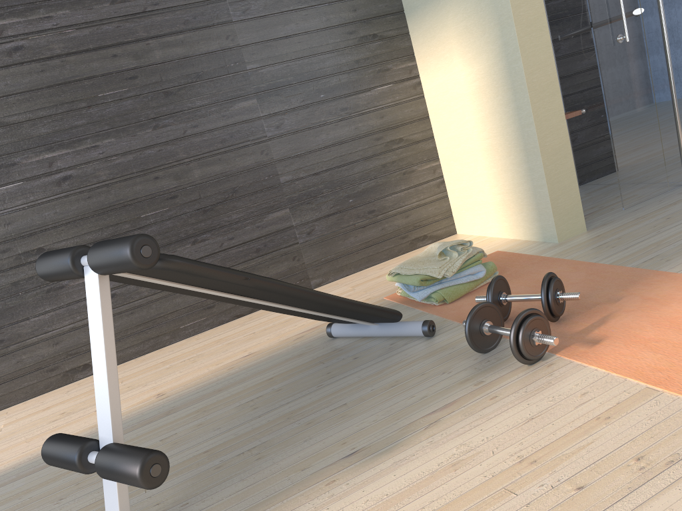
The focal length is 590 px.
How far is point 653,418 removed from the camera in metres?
1.41

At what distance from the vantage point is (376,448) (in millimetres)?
1609

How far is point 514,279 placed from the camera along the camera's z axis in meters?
2.64

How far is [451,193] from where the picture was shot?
12.1 ft

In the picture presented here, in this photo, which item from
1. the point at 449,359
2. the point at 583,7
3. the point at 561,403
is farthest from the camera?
the point at 583,7

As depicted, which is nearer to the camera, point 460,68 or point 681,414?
point 681,414

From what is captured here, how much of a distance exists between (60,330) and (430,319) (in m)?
1.81

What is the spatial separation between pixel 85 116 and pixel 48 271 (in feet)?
5.29

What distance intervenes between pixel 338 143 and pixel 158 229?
1116 millimetres

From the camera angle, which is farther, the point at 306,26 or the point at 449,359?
the point at 306,26

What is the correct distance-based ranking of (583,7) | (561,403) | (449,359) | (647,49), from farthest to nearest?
(583,7) > (647,49) > (449,359) > (561,403)

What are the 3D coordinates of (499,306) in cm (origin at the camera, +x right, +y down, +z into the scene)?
(58, 19, 216)

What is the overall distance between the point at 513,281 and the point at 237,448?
1417mm

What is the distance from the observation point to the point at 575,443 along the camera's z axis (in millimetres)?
1397

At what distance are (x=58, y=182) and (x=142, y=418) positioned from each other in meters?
1.28

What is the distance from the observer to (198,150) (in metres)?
3.09

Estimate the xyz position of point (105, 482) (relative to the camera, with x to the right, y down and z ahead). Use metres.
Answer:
(-0.57, 0.55, 1.44)

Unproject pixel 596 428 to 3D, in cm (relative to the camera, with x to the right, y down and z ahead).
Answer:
(62, 42, 143)

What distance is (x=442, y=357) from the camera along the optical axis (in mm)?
2055

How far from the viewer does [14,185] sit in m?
2.77

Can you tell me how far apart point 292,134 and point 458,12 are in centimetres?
109

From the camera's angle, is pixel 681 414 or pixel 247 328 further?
pixel 247 328

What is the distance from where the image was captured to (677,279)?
2.15 metres
